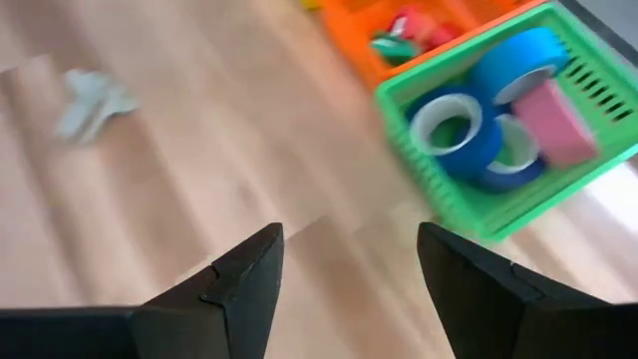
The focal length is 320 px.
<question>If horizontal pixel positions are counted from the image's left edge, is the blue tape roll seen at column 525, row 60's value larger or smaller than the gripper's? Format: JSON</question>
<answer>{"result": "larger"}</answer>
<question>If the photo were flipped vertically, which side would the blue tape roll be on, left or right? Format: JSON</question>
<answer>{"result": "right"}</answer>
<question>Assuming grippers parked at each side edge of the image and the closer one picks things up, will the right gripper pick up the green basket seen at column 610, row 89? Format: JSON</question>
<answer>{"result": "yes"}</answer>
